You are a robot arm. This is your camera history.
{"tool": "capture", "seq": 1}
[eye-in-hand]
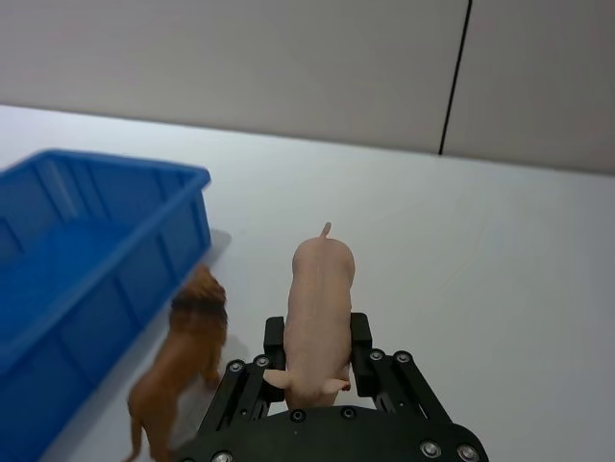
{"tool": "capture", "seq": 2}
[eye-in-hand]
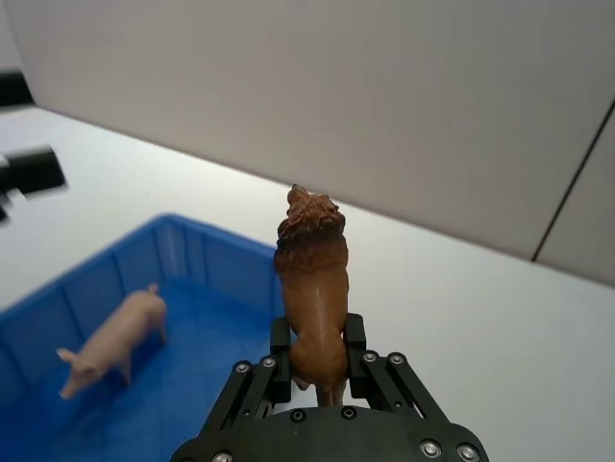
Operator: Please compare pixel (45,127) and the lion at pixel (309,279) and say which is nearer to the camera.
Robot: The lion at pixel (309,279)
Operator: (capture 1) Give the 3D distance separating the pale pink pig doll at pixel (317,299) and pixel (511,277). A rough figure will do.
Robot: About 22 cm
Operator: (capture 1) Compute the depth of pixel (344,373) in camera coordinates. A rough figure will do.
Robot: About 15 cm
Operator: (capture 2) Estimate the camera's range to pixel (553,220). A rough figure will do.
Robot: About 44 cm
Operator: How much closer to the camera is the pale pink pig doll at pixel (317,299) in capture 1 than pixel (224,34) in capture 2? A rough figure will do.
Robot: 37 cm
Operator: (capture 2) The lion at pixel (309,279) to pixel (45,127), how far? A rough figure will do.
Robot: About 77 cm
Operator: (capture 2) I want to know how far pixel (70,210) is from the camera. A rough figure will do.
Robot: About 50 cm
